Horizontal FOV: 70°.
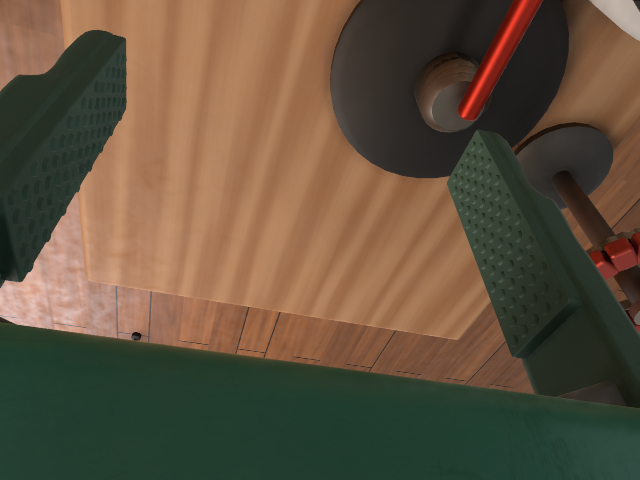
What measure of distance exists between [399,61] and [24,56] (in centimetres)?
119.4

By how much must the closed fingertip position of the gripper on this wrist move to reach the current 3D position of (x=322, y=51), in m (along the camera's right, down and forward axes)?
(0.006, -0.129, 0.264)

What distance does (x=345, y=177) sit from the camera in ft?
1.632

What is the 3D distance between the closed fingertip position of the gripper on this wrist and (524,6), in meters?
0.246

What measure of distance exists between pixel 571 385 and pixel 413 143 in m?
0.381

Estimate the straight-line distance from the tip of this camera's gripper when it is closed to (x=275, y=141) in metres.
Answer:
0.333

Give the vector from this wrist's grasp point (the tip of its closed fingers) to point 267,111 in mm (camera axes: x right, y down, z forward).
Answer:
(-46, -87, 302)

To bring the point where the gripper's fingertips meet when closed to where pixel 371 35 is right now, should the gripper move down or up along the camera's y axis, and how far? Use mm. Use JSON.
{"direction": "up", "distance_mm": 132}

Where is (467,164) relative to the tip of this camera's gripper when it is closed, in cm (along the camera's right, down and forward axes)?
(5.1, 1.3, 0.5)

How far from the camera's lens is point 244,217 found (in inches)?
20.99

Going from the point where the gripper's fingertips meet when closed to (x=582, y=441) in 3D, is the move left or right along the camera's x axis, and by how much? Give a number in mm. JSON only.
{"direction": "right", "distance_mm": 35}

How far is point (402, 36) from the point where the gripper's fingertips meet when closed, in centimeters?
28.5

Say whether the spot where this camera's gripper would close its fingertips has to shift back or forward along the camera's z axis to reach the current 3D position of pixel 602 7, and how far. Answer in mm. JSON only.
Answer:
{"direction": "forward", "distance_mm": 159}

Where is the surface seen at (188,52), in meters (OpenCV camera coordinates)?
(-0.115, -0.164, 0.404)

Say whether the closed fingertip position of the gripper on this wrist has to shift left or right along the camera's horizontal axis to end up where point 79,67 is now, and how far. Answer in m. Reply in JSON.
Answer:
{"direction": "left", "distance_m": 0.051}

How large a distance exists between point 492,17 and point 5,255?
0.397 meters

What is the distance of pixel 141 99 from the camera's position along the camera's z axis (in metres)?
0.433

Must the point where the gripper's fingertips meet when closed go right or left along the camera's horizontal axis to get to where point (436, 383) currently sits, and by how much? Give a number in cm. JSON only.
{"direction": "right", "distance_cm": 1.8}

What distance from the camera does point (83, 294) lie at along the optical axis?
1826mm

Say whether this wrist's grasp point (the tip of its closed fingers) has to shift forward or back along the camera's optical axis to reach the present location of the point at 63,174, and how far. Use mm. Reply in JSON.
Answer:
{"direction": "back", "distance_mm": 44}
